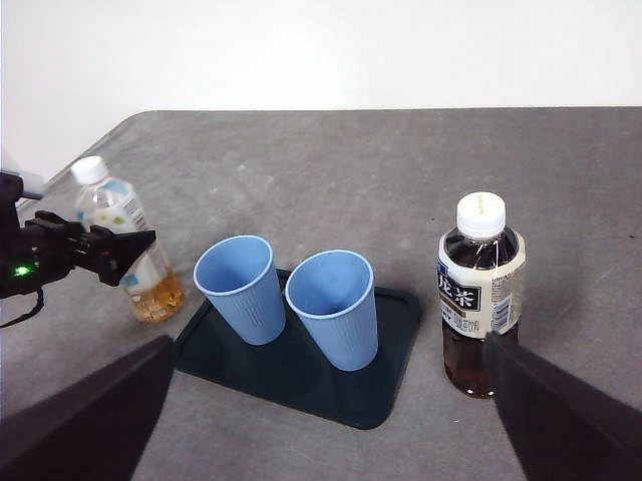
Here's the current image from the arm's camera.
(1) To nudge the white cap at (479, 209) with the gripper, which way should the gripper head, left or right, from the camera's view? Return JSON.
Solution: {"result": "right"}
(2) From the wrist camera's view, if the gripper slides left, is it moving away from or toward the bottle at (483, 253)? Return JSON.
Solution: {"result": "away from"}
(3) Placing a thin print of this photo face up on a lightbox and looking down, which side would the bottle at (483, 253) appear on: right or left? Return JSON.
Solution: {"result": "right"}
